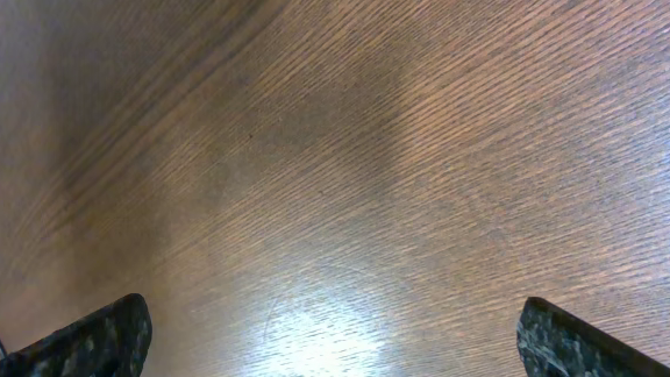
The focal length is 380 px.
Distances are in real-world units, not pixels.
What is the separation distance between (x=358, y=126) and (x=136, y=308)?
0.125 m

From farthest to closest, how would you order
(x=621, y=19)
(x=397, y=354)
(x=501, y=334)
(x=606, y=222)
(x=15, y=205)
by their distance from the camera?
1. (x=15, y=205)
2. (x=397, y=354)
3. (x=501, y=334)
4. (x=606, y=222)
5. (x=621, y=19)

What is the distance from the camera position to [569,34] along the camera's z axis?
138 millimetres

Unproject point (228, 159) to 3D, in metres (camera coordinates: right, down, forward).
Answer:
(-0.063, -0.017, 0.224)

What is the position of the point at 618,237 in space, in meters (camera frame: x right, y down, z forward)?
(0.115, 0.020, 0.151)

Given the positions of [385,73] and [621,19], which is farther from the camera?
[385,73]

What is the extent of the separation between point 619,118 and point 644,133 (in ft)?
0.033

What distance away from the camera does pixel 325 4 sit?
172mm

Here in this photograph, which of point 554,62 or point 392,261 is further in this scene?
point 392,261

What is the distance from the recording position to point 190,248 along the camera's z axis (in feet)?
0.862

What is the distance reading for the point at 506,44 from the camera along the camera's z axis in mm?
147

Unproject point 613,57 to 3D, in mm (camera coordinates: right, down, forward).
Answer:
(101, -47, 135)

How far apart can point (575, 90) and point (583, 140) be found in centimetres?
2.0

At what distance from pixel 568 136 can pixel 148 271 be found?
29.0cm

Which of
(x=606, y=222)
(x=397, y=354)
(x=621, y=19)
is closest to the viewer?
(x=621, y=19)

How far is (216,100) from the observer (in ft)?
0.701

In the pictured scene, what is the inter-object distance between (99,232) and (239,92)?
0.623 feet

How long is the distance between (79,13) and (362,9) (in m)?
0.194

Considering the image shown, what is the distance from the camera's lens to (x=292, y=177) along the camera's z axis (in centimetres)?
20.8

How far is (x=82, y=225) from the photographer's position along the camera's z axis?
1.022ft

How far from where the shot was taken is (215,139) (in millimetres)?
223

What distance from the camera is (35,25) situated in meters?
0.260

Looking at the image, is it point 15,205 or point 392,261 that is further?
point 15,205
